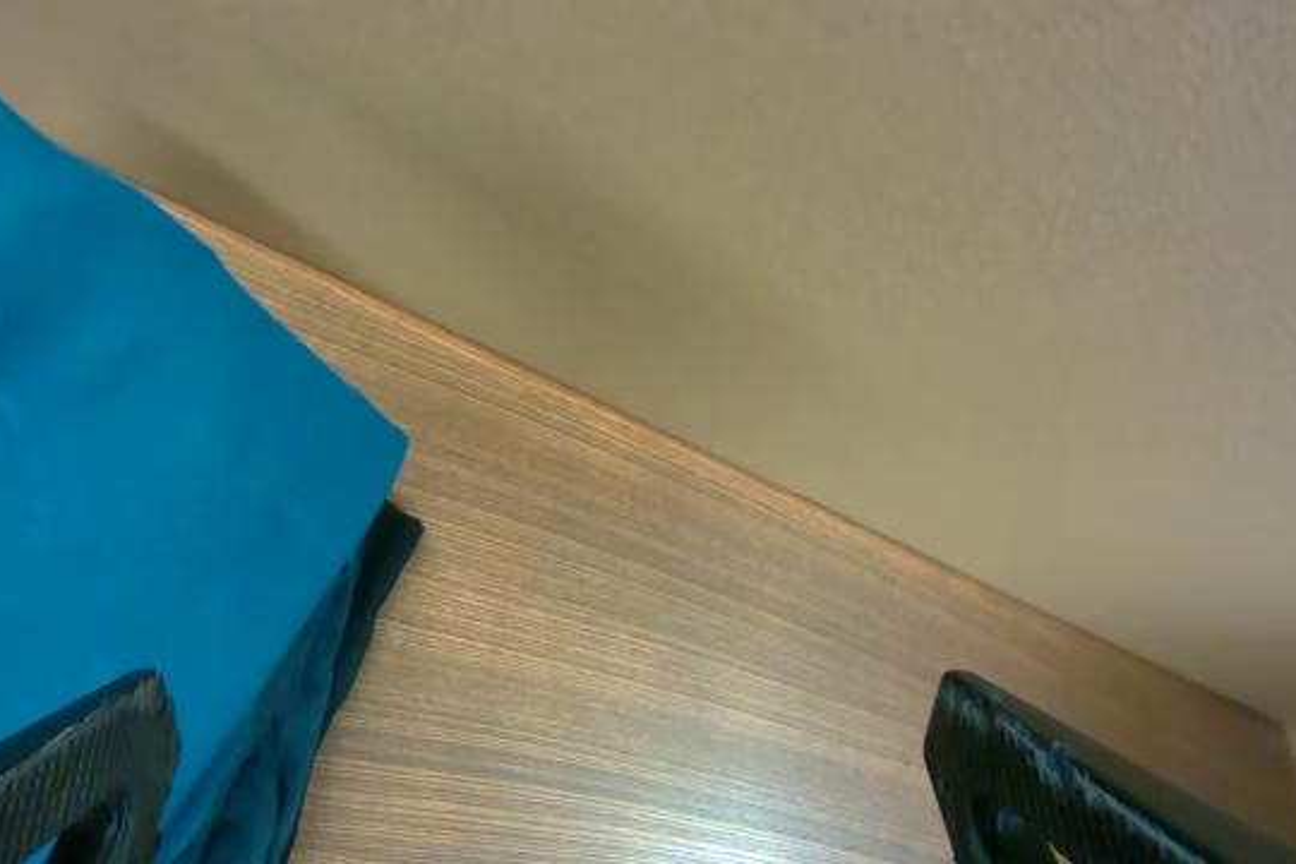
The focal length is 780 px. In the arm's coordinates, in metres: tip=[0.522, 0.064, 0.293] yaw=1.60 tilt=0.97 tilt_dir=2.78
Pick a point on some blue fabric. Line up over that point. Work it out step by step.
Blue fabric: pixel (94, 469)
Going straight down, the gripper lands at: (241, 747)
Error right in the picture ≈ -0.062 m
Error up in the picture ≈ 0.071 m
Picture right, in the arm's axes = (cos(yaw), sin(yaw)) = (cos(1.60), sin(1.60)) = (-0.029, 1.000)
Picture up, in the arm's axes = (-sin(yaw), cos(yaw)) = (-1.000, -0.029)
Move = error right × picture right + error up × picture up = -0.062 × (-0.029, 1.000) + 0.071 × (-1.000, -0.029) = (-0.069, -0.064) m
Goal = tip + move = (0.522, 0.064) + (-0.069, -0.064) = (0.453, 0.000) m
Distance to move = √((-0.069)² + (-0.064)²) = 0.094 m
Lined up before the move (within 0.02 m)? 0.094 ≥ 0.02, so no
